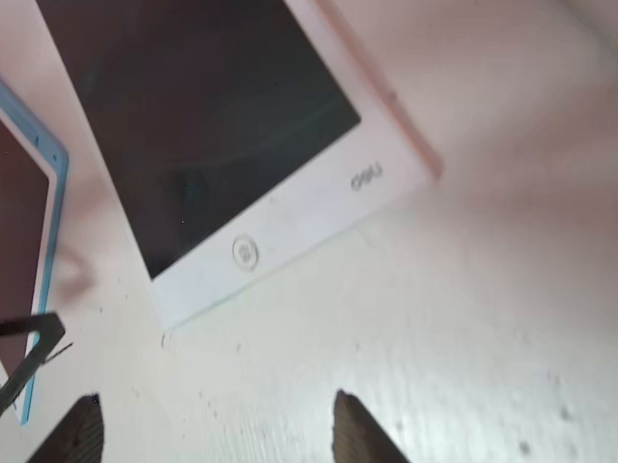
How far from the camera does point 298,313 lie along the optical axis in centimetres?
17.7

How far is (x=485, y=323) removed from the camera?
0.14 metres

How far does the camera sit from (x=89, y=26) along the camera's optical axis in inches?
8.45

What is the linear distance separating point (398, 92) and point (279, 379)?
0.403 ft

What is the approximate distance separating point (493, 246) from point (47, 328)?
0.25 metres

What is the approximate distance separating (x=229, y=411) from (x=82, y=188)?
161mm

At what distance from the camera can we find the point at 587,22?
113 millimetres

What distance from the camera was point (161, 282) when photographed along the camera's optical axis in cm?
22.1

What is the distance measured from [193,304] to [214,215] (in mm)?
50

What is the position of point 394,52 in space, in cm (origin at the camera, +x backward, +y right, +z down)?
(-13.7, 2.7, -5.5)

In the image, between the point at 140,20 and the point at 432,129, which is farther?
the point at 140,20

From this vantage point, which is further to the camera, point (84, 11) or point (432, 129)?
point (84, 11)

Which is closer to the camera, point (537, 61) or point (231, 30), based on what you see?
point (537, 61)

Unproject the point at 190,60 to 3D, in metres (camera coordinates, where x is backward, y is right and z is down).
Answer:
(-0.179, -0.056, -0.075)

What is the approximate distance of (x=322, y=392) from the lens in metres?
0.18

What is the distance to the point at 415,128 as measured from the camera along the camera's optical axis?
0.14 meters

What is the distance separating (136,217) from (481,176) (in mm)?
173

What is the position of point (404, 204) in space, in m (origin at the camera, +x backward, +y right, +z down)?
(-0.146, 0.030, -0.009)

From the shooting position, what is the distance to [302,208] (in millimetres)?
166

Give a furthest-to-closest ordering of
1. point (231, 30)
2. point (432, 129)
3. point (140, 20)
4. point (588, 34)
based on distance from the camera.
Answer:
point (140, 20) → point (231, 30) → point (432, 129) → point (588, 34)

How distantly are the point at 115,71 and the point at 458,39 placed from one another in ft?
0.57

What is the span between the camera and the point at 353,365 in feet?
0.56

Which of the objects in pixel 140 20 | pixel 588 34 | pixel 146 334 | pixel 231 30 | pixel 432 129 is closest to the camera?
pixel 588 34
